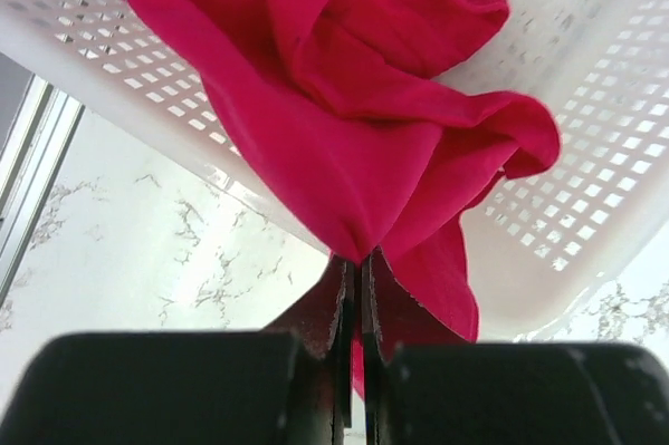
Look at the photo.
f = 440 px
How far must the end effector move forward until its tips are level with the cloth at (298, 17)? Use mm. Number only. 102
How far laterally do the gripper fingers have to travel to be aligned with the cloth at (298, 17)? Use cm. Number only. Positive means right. -2.7
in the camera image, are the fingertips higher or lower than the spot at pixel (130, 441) higher
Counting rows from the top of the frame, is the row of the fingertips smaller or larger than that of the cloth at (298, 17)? larger
